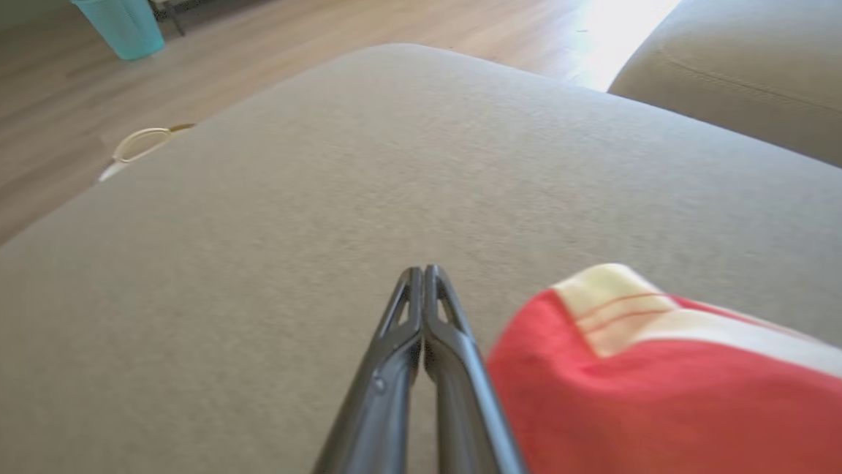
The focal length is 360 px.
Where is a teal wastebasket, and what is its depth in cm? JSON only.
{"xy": [120, 14], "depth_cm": 131.1}
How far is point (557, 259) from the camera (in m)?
0.179
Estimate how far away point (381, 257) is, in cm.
19.3
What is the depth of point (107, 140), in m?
1.073
